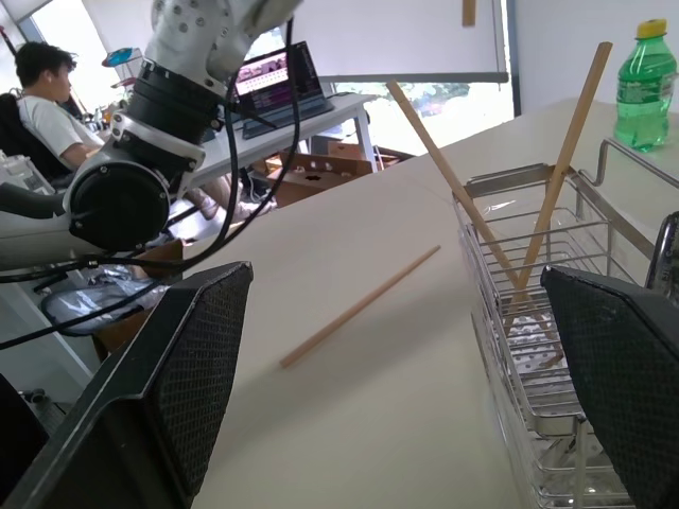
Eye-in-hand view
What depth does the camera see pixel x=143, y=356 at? 0.061 m
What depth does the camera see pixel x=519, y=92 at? 1.126 m
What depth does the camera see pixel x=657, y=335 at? 0.064 m
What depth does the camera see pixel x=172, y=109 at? 0.295 m
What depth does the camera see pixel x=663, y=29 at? 0.530 m
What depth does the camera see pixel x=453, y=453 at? 0.291 m
